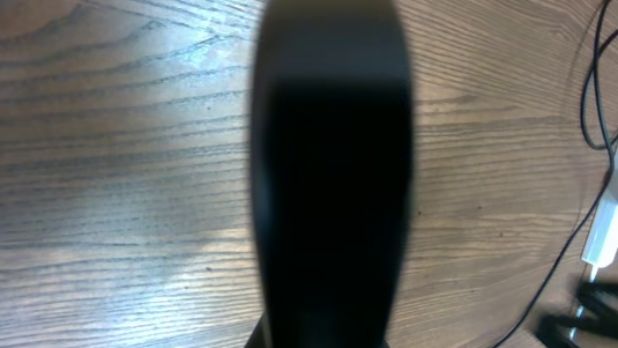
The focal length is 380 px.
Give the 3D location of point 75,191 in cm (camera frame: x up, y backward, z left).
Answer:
(-0.9, -19.7, 11.9)

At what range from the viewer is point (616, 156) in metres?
0.51

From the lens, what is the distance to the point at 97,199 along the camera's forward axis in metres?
0.20

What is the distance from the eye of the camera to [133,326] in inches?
9.20

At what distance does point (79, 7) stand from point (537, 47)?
14.92 inches

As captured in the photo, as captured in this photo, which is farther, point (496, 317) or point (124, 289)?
point (496, 317)

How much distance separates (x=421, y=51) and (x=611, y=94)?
35.0cm

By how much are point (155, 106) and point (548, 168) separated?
430 millimetres

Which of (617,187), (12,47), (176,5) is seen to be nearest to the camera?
(12,47)

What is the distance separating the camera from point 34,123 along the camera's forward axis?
7.11 inches

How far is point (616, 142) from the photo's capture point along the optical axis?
1.659ft

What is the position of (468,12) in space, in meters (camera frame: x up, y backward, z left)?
(0.132, -0.295, -0.130)

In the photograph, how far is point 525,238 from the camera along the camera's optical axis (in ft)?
1.47

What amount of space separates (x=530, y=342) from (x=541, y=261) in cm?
14.7

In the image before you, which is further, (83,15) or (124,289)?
(124,289)

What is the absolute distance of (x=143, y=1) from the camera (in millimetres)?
187

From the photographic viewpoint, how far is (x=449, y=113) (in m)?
0.32

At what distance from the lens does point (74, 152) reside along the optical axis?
192 millimetres

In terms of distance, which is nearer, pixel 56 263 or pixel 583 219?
pixel 56 263

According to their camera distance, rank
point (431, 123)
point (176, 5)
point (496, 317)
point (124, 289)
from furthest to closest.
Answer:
1. point (496, 317)
2. point (431, 123)
3. point (124, 289)
4. point (176, 5)

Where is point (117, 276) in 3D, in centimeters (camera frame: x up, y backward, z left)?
(-5.9, -22.0, 10.9)

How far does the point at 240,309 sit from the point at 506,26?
1.062 feet

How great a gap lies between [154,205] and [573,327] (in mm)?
249
